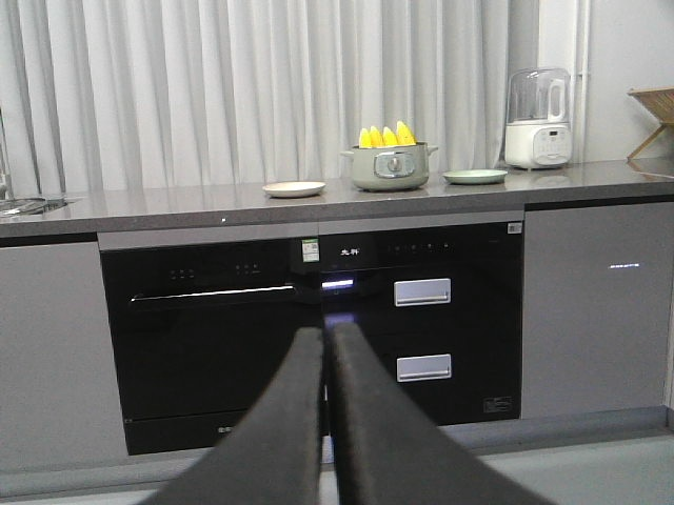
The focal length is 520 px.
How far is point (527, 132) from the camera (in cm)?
185.5
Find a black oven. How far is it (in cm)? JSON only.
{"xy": [206, 316], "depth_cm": 145.0}
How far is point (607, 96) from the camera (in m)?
2.03
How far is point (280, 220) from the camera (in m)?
1.41
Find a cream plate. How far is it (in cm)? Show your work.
Pixel: (300, 188)
Endpoints: (263, 189), (321, 189)
Size in pixels = 321 - 263 = 58 px
True size ≈ 17.3 cm
Depth = focal length · true size / size in pixels = 520 · 17.3 / 58 = 155.1 cm
